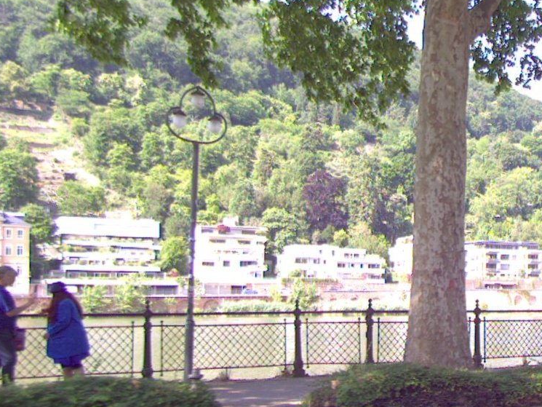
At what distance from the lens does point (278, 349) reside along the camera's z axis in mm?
12622

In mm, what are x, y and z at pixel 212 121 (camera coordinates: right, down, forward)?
(-700, -996, 9741)

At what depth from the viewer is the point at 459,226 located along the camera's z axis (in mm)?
9120

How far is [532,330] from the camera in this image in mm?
13502

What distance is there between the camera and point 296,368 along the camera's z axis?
1243 cm

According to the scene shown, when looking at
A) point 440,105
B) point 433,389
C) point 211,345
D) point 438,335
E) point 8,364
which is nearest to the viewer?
point 433,389

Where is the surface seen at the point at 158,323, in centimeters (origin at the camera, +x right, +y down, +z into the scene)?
(-175, 186, 1194)

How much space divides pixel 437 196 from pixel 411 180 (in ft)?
1.35

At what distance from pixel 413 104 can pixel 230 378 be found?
5.17m

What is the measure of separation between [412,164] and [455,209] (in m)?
0.80

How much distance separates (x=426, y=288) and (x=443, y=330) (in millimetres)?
550

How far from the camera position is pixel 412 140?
9.16m

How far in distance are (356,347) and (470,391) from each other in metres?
5.97

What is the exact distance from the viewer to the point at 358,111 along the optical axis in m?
17.2

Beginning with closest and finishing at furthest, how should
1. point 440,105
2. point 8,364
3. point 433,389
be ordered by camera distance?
point 433,389 < point 440,105 < point 8,364

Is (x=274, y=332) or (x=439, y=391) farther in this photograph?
(x=274, y=332)

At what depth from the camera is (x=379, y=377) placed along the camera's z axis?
613 cm

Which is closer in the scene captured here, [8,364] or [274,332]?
[8,364]

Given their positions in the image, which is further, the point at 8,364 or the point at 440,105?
the point at 8,364

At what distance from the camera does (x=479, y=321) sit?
43.2ft

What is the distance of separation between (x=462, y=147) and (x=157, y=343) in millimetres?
5837

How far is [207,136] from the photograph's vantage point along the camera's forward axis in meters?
9.61

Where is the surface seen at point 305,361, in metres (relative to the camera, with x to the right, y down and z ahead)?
(0.62, 2.69, 12.70)
